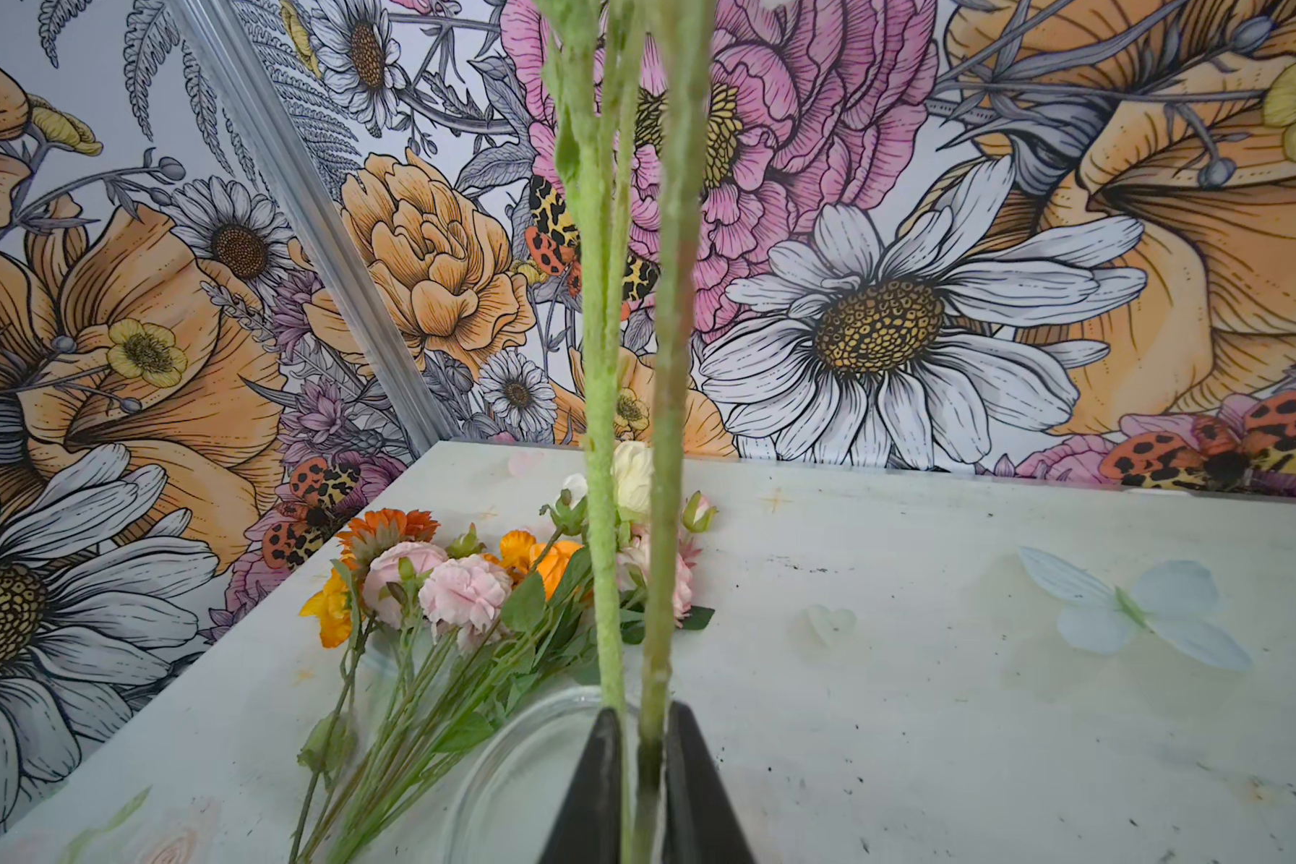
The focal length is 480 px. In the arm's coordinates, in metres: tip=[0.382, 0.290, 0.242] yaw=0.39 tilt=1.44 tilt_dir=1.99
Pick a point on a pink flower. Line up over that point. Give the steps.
Pink flower: at (822, 73)
Spot straight below the gripper: (637, 734)
Offset right in the picture ≈ 0.157 m
Offset up in the picture ≈ 0.380 m
Picture right, in the arm's axes = (cos(yaw), sin(yaw)) = (cos(0.39), sin(0.39)) = (0.925, 0.380)
Picture up, in the arm's axes = (-sin(yaw), cos(yaw)) = (-0.380, 0.925)
Move = offset right × picture right + offset up × picture up = 0.157 × (0.925, 0.380) + 0.380 × (-0.380, 0.925) = (0.001, 0.411) m
Target = tip + move = (0.382, 0.290) + (0.001, 0.411) = (0.383, 0.701) m
Length of the move = √(0.001² + 0.411²) = 0.411 m
Already lined up (within 0.02 m)? 0.411 ≥ 0.02, so no
